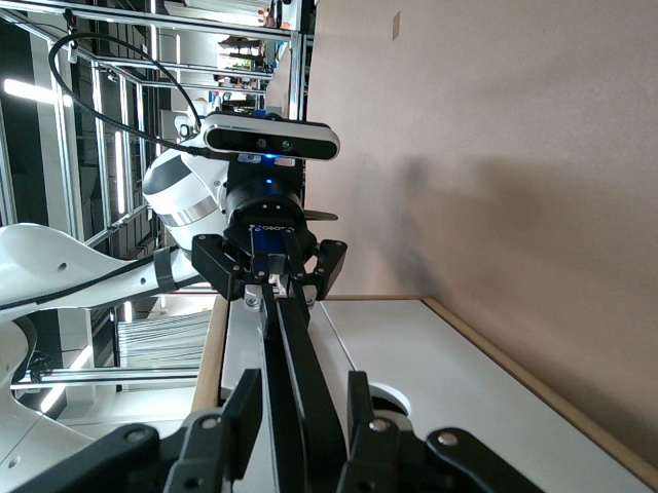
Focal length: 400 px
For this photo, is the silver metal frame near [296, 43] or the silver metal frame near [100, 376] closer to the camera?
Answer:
silver metal frame near [100, 376]
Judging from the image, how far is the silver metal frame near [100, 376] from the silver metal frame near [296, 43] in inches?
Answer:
60.5
